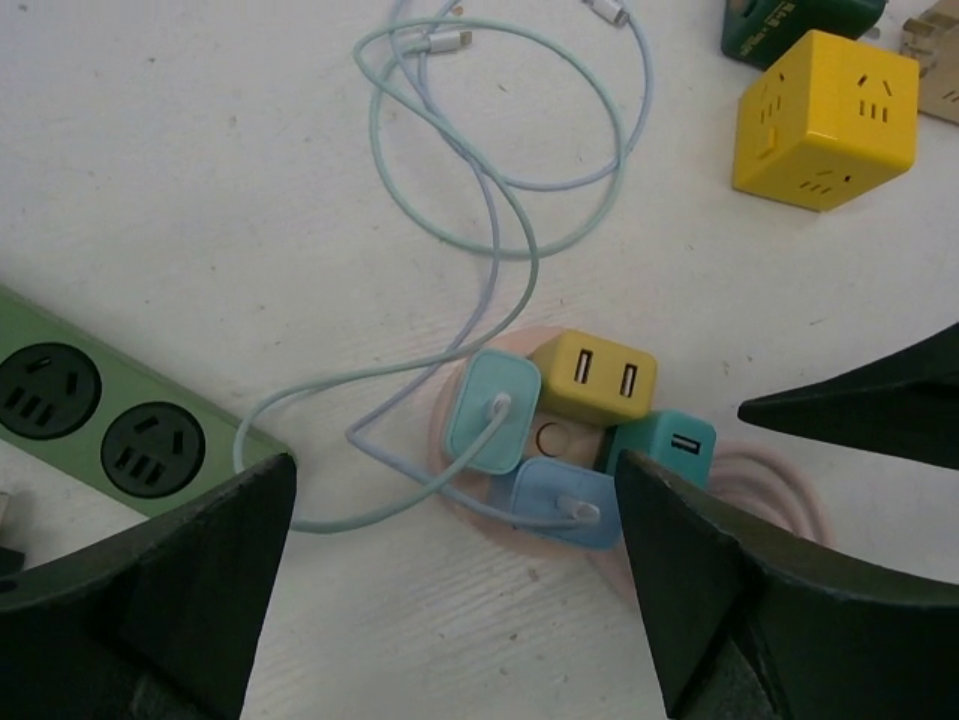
If the green power strip near (84, 408) were shoved sideways into the teal plug near (675, 438), which side of the green power strip near (84, 408) would take the hit, right or left, as the camera sees it?
right
If a scanner bar swept this photo starting at its right side, which would it pass over sooner, the teal plug near (675, 438) or the green power strip near (84, 408)?
the teal plug
